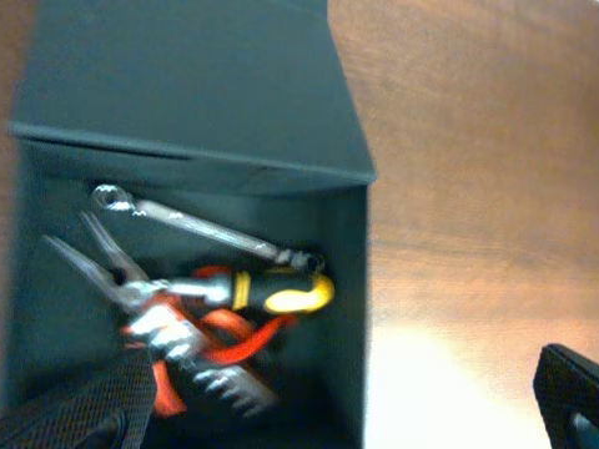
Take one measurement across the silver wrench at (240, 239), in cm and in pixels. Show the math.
Real size: about 16.8 cm
Edge pixels: (94, 192), (323, 266)
Size in the image = sqrt((323 - 94)^2 + (266 - 192)^2) = 241 px
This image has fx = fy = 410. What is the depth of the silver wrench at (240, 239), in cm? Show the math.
Depth = focal length * real size / size in the image = 410 * 16.8 / 241 = 28.6 cm
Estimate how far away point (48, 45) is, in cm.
21.5
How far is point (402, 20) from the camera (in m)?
0.416
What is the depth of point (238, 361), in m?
0.268
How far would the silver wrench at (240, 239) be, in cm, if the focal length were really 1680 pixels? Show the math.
Depth = focal length * real size / size in the image = 1680 * 16.8 / 241 = 117.1 cm
